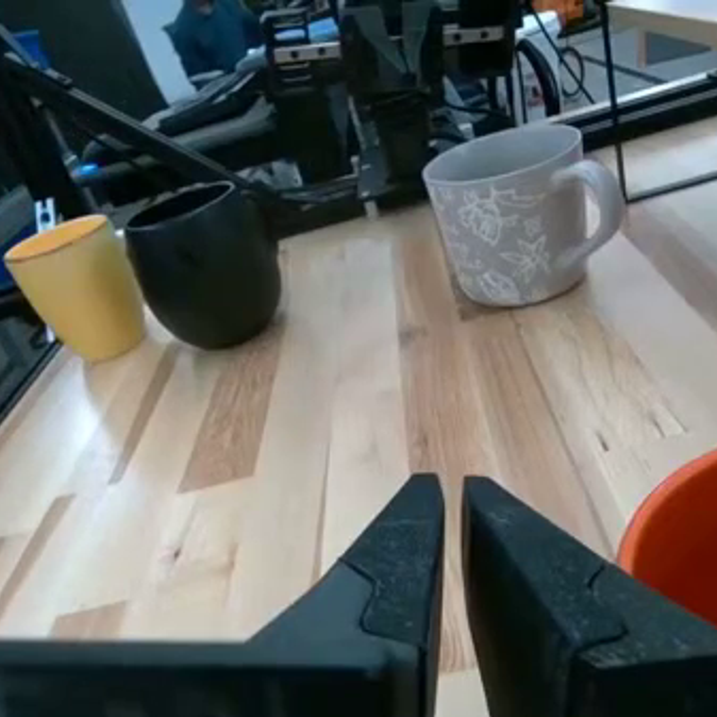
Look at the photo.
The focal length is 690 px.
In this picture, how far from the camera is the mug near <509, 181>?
It's 40.8 centimeters away.
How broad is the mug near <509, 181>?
Looks like 11.1 centimeters.
